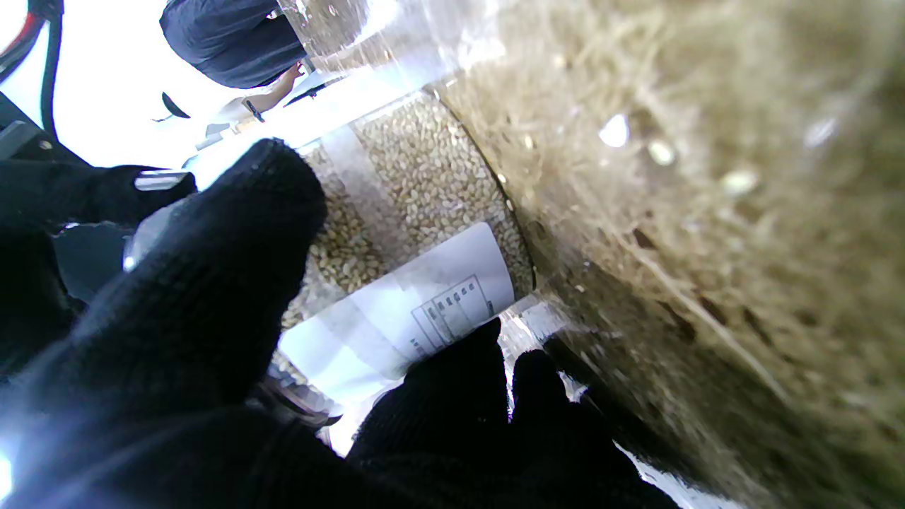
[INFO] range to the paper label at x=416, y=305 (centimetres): 10.5
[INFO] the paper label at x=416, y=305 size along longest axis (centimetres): 6.1
